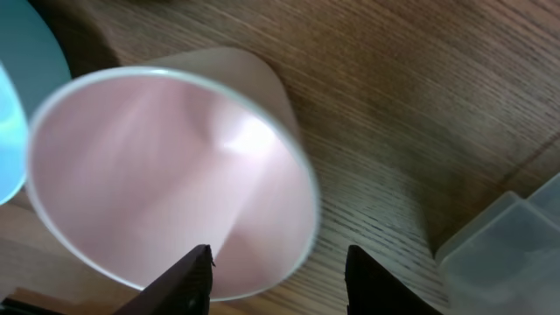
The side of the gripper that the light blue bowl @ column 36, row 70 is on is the left.
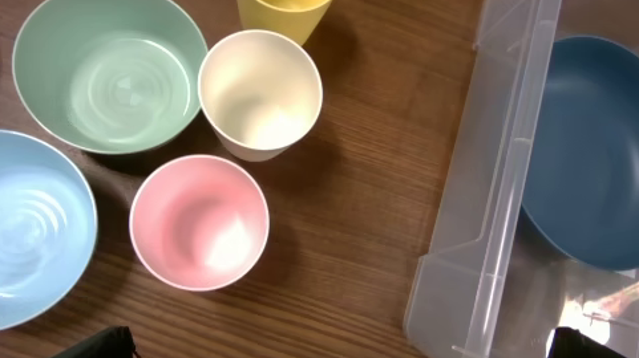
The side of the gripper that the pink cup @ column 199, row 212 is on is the left.
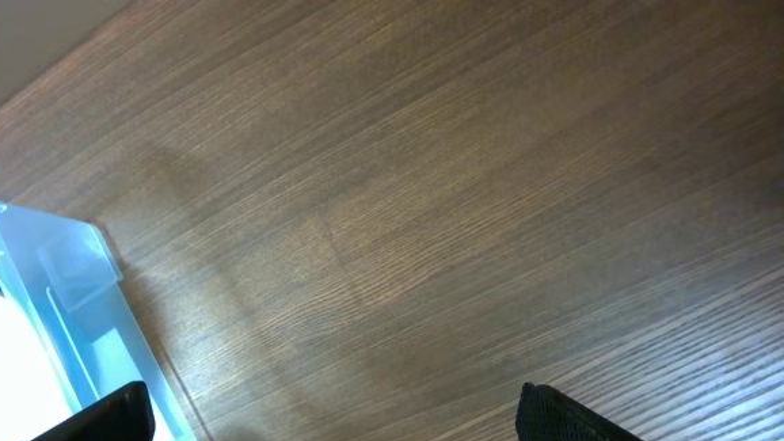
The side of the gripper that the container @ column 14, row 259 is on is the left.
